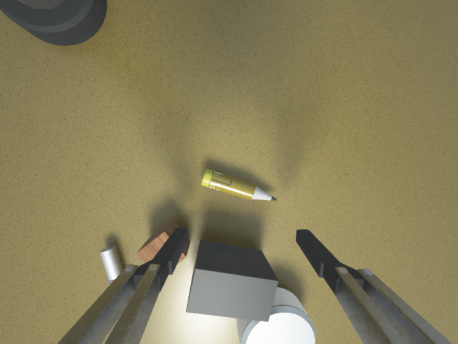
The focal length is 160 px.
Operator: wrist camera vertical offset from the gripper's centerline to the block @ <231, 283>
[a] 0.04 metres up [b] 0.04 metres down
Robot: [b]
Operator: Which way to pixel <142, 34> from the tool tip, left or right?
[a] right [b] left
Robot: [b]
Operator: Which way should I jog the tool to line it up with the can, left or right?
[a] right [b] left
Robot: [a]
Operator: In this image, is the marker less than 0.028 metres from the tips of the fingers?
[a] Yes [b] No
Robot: [b]
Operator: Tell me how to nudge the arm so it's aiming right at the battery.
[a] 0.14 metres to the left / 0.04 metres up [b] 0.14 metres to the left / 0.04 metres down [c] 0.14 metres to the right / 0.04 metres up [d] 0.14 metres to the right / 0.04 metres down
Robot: [b]
